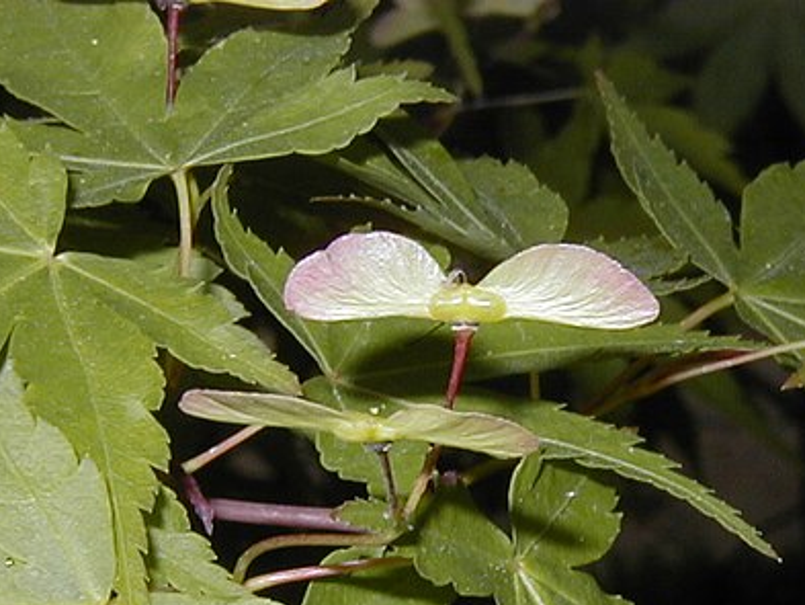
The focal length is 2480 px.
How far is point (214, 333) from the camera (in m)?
0.232
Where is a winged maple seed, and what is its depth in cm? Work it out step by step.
Position in the image: (461, 302)
Opposite edges: (285, 281), (658, 302)
Size in pixels = sqrt((658 - 285)^2 + (302 - 281)^2) = 374 px
Actual size ≈ 3.4 cm
Depth = focal length * actual size / size in pixels = 2480 * 3.4 / 374 = 22.5 cm
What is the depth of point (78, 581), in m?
0.224
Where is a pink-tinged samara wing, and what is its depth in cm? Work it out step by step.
Position in the image: (570, 288)
Opposite edges: (486, 275), (658, 302)
Size in pixels = sqrt((658 - 486)^2 + (302 - 275)^2) = 174 px
Actual size ≈ 1.6 cm
Depth = focal length * actual size / size in pixels = 2480 * 1.6 / 174 = 22.8 cm
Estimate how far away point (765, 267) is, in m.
0.292
